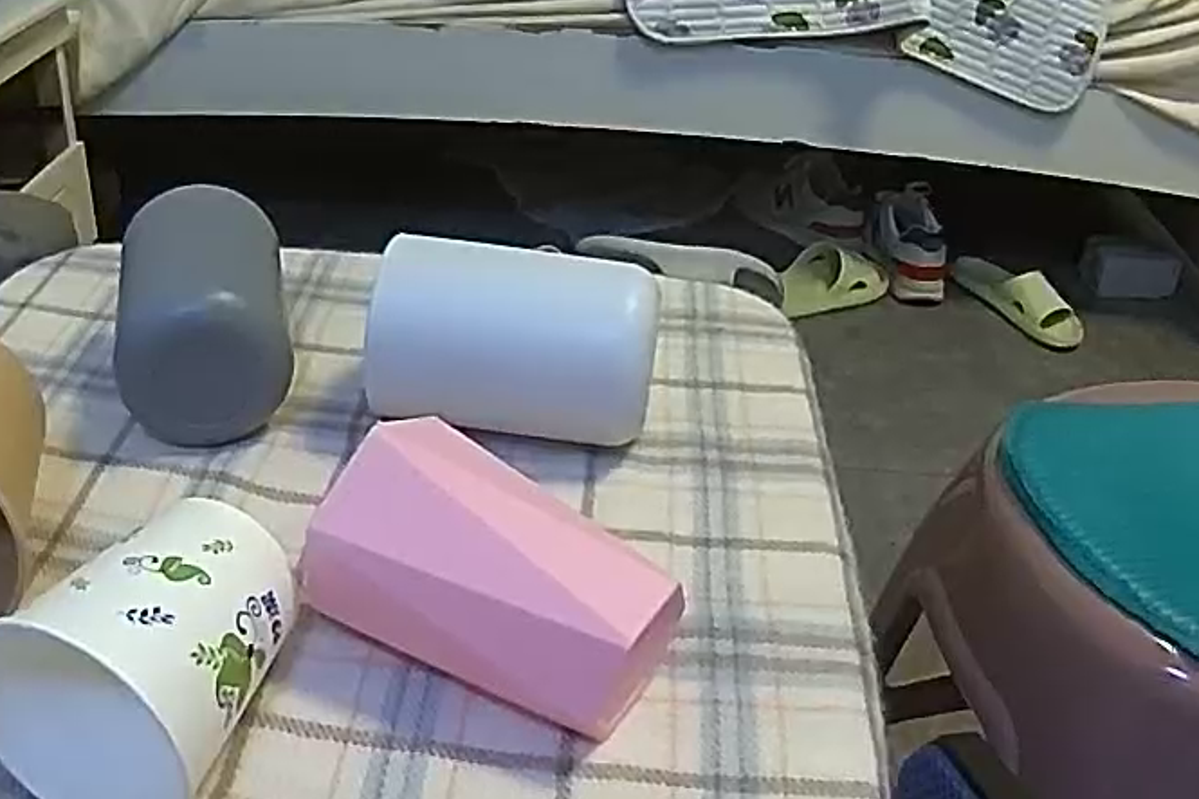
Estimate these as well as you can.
Passing an item from the spot of the plain white cup at 509,338 to the spot of the grey cup at 197,318, which image direction does it move: left or right?
Answer: left
If the camera focused exactly on the white cactus-print cup at 137,661, would the grey cup at 197,318 be blurred because it lies behind the focus or in front of the focus?
Answer: behind the focus
Moving the plain white cup at 509,338 only sideways to close the gap with the white cactus-print cup at 137,661, does it go right or left?
Answer: left
Say the white cactus-print cup at 137,661 is blown rightward. Does it drift toward the middle or the edge of the image?
Answer: the middle
Which would a tape measure from the camera show a bigger reading for, the grey cup at 197,318 or the white cactus-print cup at 137,661?
Answer: the grey cup
Sliding the grey cup at 197,318 straight sideways out of the frame, which way is the shorter trip, left or right?
Answer: left
